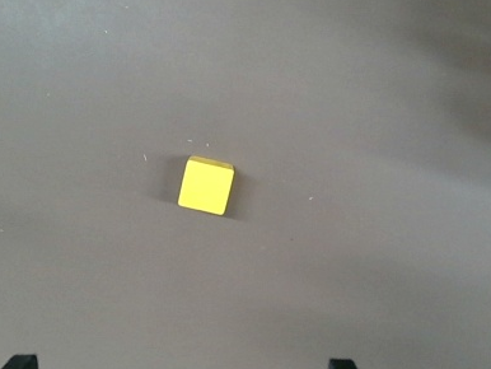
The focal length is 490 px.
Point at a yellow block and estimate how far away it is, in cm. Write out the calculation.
Position in the image: (207, 177)
Endpoints: (200, 211), (212, 160)
Apparent size = sqrt((212 - 200)^2 + (211 - 160)^2) = 52 px
Real size ≈ 5.4 cm
Depth = focal length * real size / apparent size = 490 * 5.4 / 52 = 50.9 cm
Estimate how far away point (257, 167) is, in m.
0.56
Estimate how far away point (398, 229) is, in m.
0.56
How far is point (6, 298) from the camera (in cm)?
59.6
